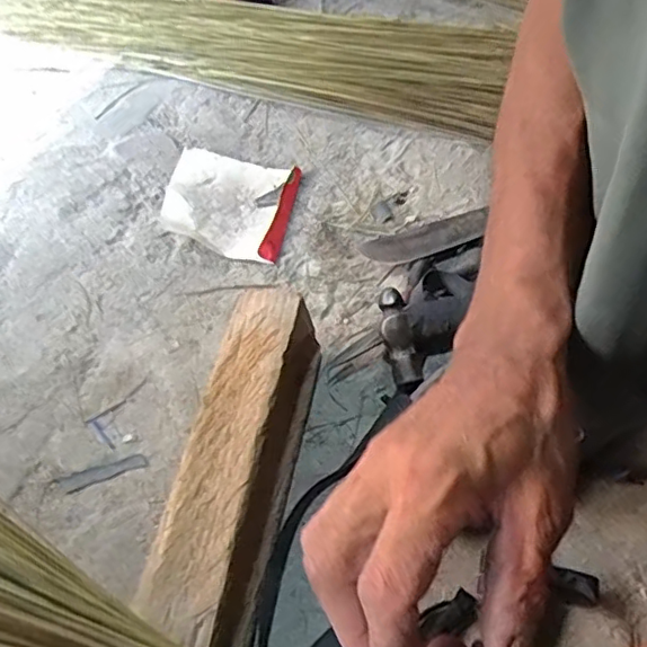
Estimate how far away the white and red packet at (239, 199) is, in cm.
65.8
